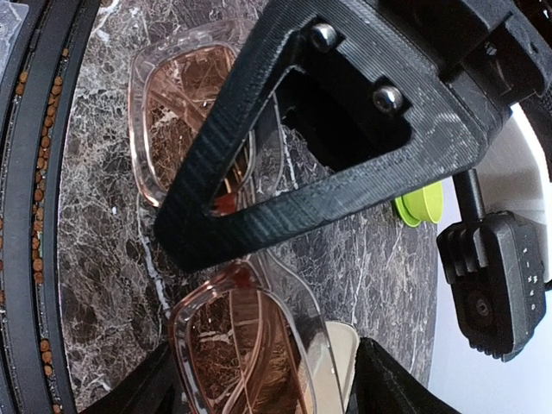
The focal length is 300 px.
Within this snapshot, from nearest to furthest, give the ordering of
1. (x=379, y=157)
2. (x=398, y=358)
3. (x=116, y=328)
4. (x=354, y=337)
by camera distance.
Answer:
(x=379, y=157), (x=116, y=328), (x=354, y=337), (x=398, y=358)

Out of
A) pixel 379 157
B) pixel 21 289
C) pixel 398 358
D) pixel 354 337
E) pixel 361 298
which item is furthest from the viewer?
pixel 398 358

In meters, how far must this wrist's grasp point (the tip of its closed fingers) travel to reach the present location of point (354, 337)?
0.233

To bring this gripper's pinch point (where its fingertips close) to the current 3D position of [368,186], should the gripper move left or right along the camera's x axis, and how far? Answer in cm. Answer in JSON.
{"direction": "right", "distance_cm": 2.1}

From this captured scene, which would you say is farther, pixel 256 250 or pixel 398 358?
pixel 398 358

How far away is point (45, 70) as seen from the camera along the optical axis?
0.522 feet

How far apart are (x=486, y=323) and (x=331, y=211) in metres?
0.080

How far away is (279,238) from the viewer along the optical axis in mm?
66

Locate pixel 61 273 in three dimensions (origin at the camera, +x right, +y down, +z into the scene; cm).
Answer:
(-13.9, 4.5, 16.3)

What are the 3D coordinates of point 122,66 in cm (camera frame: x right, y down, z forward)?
(-11.8, -11.4, 20.1)

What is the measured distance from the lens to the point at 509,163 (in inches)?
2.99

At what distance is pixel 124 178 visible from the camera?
7.88 inches

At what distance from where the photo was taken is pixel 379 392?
2.95 inches

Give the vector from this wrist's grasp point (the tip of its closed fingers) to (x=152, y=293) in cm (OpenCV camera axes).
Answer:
(-8.8, 1.3, 11.2)

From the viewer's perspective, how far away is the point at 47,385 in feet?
0.468

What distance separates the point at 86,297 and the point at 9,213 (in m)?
0.079

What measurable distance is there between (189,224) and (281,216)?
0.022 meters

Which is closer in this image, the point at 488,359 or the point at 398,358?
the point at 398,358

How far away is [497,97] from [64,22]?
274 millimetres

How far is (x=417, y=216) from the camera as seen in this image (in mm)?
461

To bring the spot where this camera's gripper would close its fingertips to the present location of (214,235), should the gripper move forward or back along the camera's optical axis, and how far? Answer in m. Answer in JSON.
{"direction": "back", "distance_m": 0.026}

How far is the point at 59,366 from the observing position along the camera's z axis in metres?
0.151

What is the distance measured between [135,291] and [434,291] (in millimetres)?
627

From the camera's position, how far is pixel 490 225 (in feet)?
0.243

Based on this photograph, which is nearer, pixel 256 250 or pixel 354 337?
pixel 256 250

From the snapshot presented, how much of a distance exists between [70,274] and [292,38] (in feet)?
0.642

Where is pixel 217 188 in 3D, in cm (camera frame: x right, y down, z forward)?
(-1.2, -0.5, 7.0)
